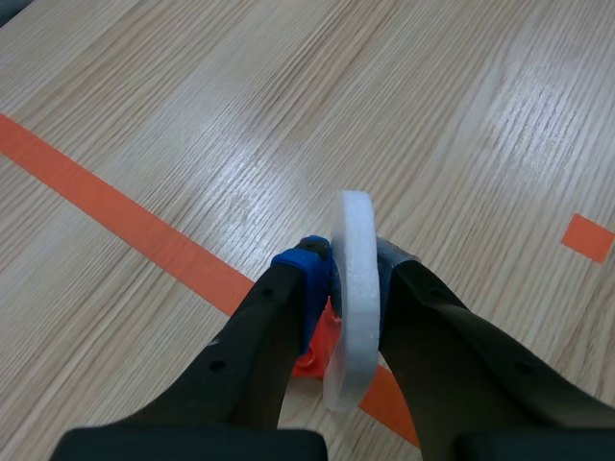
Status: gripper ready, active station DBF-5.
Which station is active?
The active station is DBF-5.
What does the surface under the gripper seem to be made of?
It seems to be made of wood or a wood-look laminate.
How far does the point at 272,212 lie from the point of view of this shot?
It's about 199 mm away.
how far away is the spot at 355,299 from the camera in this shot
I'd say 111 mm.
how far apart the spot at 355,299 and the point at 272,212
Approximately 100 mm.
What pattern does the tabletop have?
Light wood grain
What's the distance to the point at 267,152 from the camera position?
Approximately 213 mm.
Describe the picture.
A black gripper holds a white, curved-edged object above a light wood-grain surface marked with orange-red strips, with blue and red items close by.
